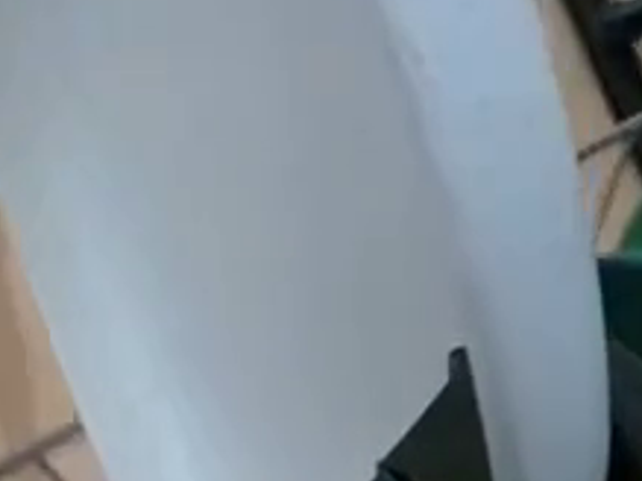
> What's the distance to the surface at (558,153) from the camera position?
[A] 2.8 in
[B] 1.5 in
A
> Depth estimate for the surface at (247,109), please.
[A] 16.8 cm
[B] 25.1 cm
A
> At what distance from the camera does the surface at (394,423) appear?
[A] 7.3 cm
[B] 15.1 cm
B
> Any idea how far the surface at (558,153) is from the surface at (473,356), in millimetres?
16 mm
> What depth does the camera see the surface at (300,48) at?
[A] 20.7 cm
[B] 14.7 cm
B
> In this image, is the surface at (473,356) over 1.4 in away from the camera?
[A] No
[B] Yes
B
